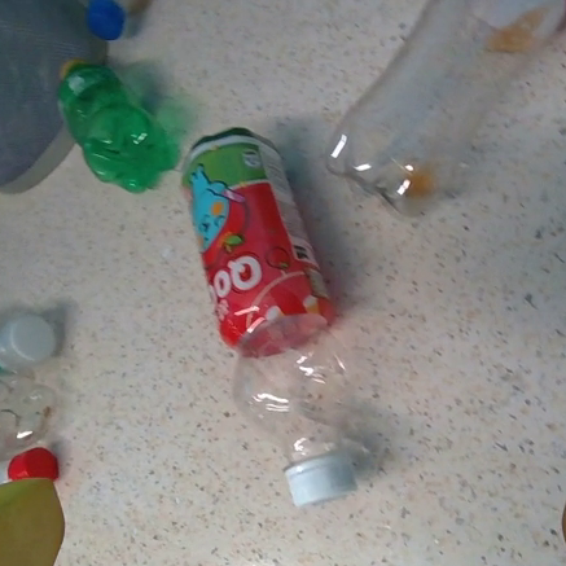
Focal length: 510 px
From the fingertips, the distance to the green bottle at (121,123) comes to 13.8 in.
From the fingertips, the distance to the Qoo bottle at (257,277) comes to 6.4 in.
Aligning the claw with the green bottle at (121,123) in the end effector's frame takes 5.3 in to the left and 1.4 in up.
